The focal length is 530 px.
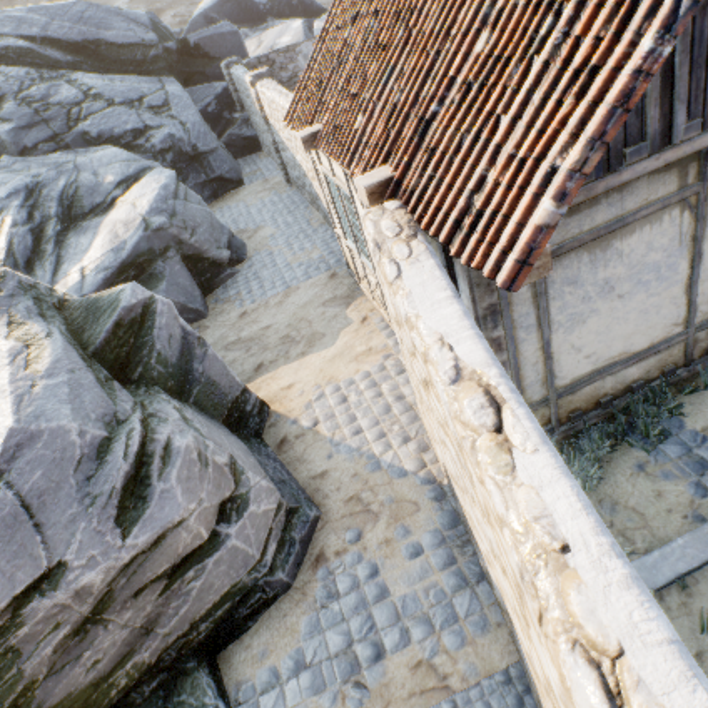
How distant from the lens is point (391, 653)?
505 centimetres

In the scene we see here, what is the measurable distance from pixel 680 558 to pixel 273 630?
391 cm

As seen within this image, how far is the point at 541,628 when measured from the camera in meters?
2.16

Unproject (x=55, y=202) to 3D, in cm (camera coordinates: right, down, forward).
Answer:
(-679, -346, 1191)

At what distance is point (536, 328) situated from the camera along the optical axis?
17.5 feet

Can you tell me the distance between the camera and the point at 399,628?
17.1 feet

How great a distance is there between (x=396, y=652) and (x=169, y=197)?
395 inches

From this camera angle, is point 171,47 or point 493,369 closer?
point 493,369

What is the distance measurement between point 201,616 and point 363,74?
6.77m

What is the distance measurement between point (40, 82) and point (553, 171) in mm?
18915

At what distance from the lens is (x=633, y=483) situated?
5.63m

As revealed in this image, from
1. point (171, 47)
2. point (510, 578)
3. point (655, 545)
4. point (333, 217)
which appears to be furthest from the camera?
point (171, 47)

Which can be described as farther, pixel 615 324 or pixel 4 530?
pixel 615 324

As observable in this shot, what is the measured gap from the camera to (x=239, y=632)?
18.4 feet

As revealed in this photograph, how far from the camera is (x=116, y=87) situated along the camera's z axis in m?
17.1

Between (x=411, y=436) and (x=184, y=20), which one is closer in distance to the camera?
(x=411, y=436)

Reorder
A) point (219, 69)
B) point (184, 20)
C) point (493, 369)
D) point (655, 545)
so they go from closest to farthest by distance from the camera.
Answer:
1. point (493, 369)
2. point (655, 545)
3. point (219, 69)
4. point (184, 20)

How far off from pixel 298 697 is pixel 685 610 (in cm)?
345

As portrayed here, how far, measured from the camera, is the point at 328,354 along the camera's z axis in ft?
29.2

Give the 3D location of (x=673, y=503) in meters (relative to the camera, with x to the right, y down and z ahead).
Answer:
(3.13, 1.45, 5.35)

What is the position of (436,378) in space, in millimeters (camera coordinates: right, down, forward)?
(521, 145, 3405)

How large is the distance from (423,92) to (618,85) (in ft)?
8.60

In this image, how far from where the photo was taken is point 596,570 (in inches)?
84.1
